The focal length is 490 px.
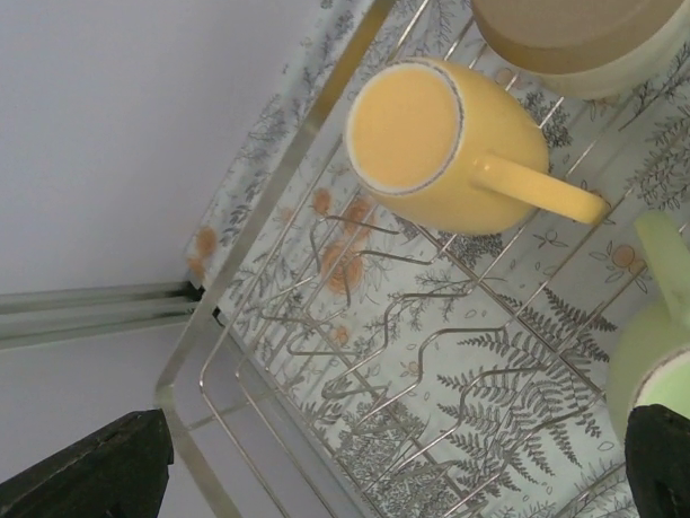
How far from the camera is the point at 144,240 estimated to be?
0.449m

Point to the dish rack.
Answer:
[294,168]

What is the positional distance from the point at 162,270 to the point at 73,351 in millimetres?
107

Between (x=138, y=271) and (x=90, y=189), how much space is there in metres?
0.113

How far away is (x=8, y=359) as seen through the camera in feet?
1.254

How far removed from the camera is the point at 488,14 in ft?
0.651

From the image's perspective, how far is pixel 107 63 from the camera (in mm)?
321

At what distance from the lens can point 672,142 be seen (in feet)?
0.807

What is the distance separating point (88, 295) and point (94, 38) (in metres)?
0.224

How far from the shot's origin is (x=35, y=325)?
400 mm

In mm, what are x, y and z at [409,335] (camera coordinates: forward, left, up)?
(344, -47, -54)

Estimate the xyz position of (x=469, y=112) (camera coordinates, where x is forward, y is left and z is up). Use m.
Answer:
(0.185, -0.048, 0.057)

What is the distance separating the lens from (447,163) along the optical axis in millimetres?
186

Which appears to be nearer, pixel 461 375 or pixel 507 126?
pixel 507 126

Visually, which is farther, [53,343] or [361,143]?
[53,343]

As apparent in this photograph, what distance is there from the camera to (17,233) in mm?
364

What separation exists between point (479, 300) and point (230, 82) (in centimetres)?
25.5

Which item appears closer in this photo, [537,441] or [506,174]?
[506,174]
